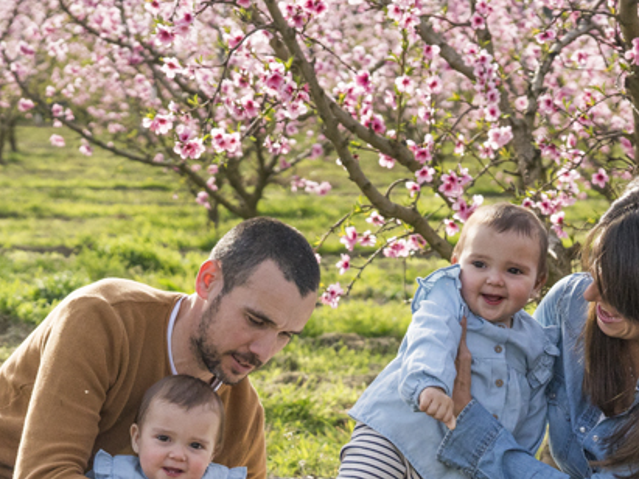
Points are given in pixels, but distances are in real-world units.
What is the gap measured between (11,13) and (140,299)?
40.8ft

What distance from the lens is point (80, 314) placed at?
320 cm

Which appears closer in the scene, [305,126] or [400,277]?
[305,126]

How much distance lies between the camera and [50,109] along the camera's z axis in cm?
1001

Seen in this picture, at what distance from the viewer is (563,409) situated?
3.10m

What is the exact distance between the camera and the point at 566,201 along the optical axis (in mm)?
5226

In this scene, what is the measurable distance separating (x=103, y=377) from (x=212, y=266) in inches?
14.9

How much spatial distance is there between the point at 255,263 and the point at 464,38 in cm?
301

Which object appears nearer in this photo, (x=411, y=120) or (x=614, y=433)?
(x=614, y=433)

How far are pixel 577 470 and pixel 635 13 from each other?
5.99 ft

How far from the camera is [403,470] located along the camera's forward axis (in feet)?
9.63

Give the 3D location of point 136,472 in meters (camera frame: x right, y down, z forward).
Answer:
(-0.45, 0.58, 3.24)

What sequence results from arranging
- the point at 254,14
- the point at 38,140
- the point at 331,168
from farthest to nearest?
the point at 38,140 > the point at 331,168 > the point at 254,14

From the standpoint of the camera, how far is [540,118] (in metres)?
7.64

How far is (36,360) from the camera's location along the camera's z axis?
334 cm

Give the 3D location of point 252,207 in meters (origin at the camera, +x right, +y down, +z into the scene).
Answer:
(-0.58, -0.27, 11.51)

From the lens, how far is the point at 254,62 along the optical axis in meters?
5.79

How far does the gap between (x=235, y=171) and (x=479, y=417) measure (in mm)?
9019

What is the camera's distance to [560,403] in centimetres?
312

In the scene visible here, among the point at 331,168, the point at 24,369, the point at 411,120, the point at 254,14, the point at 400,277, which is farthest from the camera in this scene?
the point at 331,168

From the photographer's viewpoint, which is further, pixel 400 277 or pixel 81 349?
pixel 400 277

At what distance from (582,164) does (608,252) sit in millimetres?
2555

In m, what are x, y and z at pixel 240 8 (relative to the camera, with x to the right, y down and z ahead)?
(-0.26, -0.75, 4.39)
